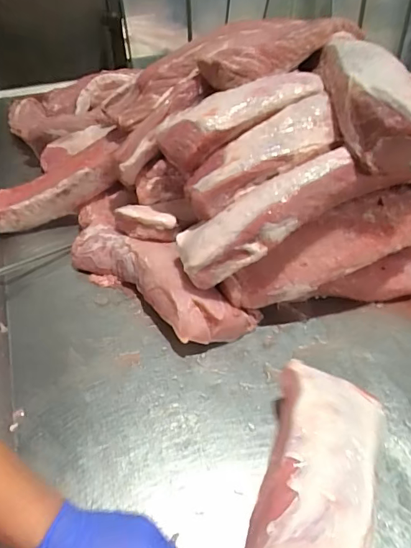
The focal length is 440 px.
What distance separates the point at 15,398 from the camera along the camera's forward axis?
24.57 inches

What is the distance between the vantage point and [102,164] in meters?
0.932

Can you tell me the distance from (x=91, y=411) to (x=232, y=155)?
45.0cm

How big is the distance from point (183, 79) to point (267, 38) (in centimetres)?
18.4

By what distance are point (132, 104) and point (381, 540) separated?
2.814ft

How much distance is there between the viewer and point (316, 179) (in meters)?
0.657

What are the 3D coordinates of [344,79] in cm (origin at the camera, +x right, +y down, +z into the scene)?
(22.3, -31.4, 71.3)

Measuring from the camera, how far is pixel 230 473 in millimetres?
529

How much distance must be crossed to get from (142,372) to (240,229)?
25.8cm

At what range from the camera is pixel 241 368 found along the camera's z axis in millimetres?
662

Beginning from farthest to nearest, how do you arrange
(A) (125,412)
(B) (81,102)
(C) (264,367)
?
(B) (81,102) > (C) (264,367) > (A) (125,412)

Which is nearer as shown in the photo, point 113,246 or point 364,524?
point 364,524

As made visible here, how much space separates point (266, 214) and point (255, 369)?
23.2cm

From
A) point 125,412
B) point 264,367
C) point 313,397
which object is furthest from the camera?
point 264,367

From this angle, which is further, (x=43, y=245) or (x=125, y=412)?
(x=43, y=245)

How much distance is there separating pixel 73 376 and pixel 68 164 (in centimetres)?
54.5

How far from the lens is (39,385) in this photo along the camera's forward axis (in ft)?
2.107

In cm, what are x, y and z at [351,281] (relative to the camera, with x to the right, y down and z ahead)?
(25.0, 1.3, 75.5)

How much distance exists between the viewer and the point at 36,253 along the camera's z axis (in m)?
0.896

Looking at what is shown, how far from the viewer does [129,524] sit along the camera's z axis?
388mm

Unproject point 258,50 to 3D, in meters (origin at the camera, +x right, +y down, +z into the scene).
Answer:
(0.100, -0.424, 0.839)

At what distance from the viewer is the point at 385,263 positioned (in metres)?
0.757
